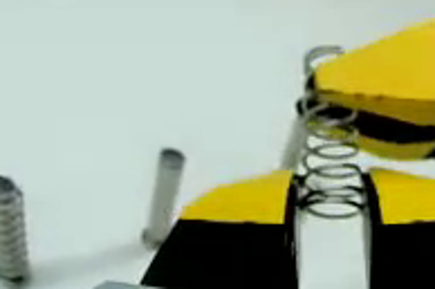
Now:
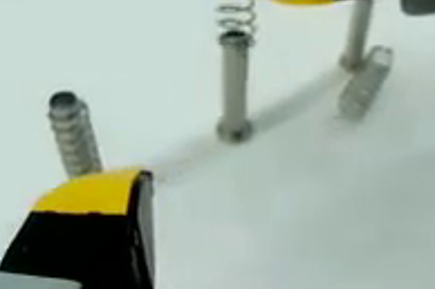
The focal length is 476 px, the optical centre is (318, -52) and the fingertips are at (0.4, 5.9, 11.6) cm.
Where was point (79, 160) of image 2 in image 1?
[9, 246]
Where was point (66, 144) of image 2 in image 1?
out of view
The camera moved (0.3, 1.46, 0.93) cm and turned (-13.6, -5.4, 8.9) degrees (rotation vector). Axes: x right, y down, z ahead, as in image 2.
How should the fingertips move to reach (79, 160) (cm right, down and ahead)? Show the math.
Match in image 1: (9, 246)
Lens distortion: too large to triangulate
Depth: about 14.8 cm
Right of the camera: about -8.9 cm
Down from the camera: about 7.8 cm
From the fingertips = (right, down, depth) - fingertips = (-8.9, 7.8, 14.8) - (0.4, 5.9, 11.6) = (-9.3, 1.9, 3.2) cm
Between the fingers? no
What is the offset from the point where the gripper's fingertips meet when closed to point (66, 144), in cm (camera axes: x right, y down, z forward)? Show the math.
Match in image 1: out of view, so can't triangulate
Depth: about 14.3 cm
Right of the camera: about -9.1 cm
Down from the camera: about 7.0 cm
From the fingertips = (right, down, depth) - fingertips = (-9.1, 7.0, 14.3) - (0.4, 5.9, 11.6) = (-9.5, 1.1, 2.7) cm
Between the fingers? no
